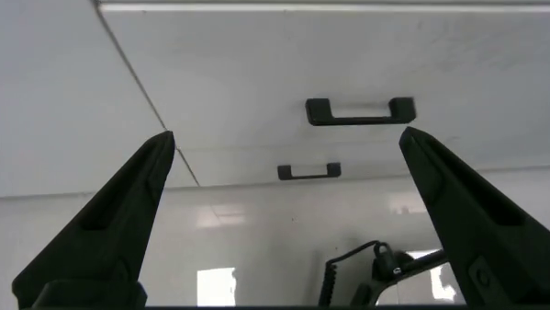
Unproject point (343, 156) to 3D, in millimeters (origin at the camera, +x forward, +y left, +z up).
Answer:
(436, -98, -3)

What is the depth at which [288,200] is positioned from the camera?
0.662 m

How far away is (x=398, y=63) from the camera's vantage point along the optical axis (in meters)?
0.228

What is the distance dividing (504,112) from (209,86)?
0.325 metres

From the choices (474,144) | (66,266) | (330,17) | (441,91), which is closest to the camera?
(66,266)

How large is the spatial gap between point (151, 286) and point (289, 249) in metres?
0.292

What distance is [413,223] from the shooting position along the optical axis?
0.693 m

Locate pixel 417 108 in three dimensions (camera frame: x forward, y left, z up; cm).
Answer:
(30.2, -14.1, 4.6)

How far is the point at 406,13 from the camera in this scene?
18.1 centimetres

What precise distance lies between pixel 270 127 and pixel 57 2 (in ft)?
0.663

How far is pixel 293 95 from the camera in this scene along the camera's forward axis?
0.254 m

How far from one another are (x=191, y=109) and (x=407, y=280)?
0.435m

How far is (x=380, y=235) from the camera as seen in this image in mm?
680

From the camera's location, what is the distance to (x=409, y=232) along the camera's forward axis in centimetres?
68.8

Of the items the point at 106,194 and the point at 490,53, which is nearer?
the point at 106,194

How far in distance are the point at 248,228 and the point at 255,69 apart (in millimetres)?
480

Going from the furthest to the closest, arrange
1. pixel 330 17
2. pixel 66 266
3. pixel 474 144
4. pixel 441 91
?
pixel 474 144 → pixel 441 91 → pixel 330 17 → pixel 66 266

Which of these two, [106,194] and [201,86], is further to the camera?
[201,86]

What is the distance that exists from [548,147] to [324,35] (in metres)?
0.515

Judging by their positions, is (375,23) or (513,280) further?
(375,23)

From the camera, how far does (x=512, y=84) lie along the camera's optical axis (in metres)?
0.277

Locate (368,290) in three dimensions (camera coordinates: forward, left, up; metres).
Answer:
(0.474, -0.147, -0.215)

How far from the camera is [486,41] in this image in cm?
21.5
